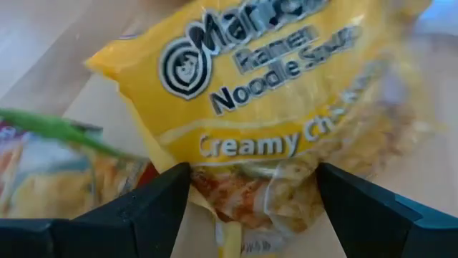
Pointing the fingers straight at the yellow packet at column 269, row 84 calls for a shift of 0 centimeters to the right and 4 centimeters up.
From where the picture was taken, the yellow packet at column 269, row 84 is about 9 centimeters away.
